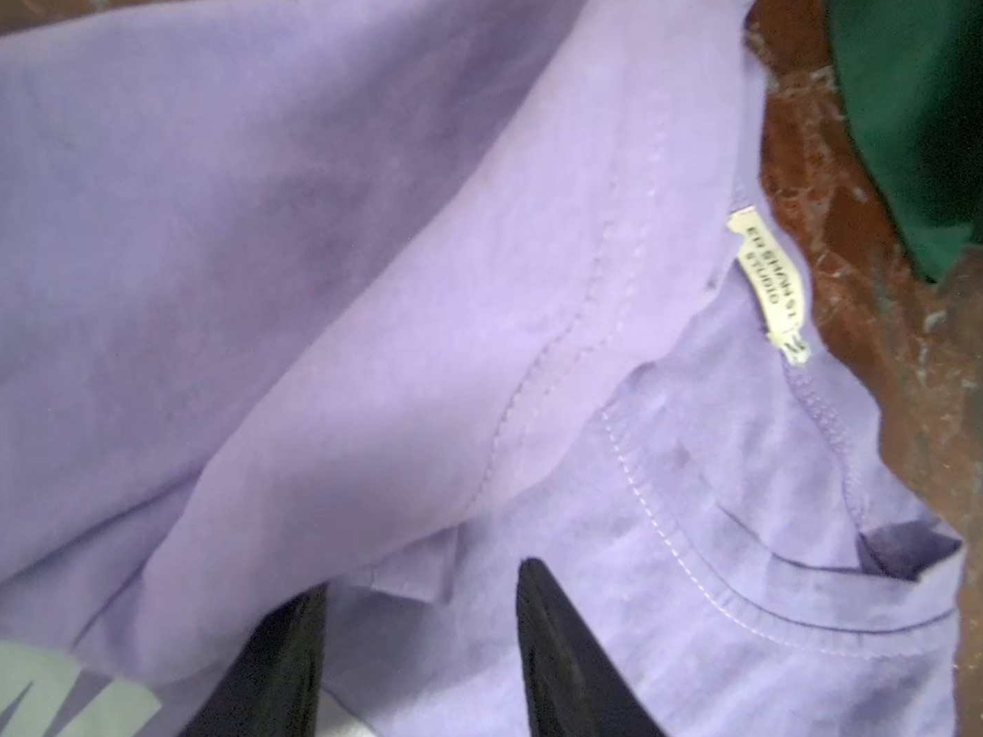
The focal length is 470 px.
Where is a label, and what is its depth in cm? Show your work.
Position in the image: (765, 262)
Edges: (746, 208), (805, 362)
Span in the image = √((805 − 746)² + (362 − 208)²) = 165 px
Physical span ≈ 4.8 cm
Depth = focal length × physical span / span in the image = 470 × 4.8 / 165 = 13.7 cm
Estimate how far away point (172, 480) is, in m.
0.088
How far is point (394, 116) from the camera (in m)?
0.110
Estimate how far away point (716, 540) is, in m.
0.130
